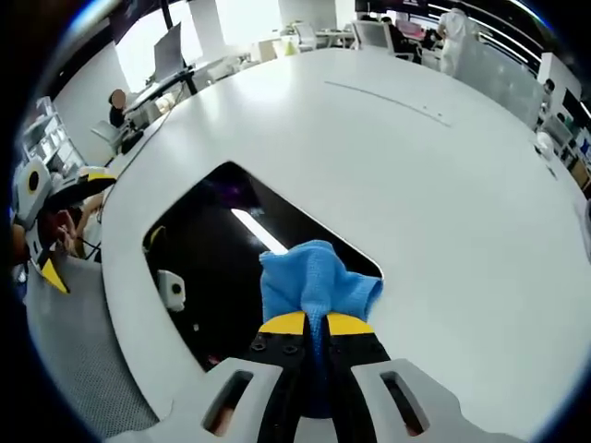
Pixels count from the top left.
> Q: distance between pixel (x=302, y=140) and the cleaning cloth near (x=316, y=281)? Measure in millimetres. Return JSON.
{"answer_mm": 191}
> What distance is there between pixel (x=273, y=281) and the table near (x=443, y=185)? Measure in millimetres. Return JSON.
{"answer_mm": 205}
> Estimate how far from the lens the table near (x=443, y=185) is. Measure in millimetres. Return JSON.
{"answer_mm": 182}
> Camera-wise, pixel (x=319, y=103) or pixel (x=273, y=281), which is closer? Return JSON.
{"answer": "pixel (x=273, y=281)"}
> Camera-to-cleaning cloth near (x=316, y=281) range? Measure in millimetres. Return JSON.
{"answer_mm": 113}
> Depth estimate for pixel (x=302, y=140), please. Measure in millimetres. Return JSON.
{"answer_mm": 238}
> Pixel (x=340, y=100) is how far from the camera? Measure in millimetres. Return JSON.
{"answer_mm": 301}
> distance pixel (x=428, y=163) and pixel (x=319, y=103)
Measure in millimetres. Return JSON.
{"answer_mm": 213}
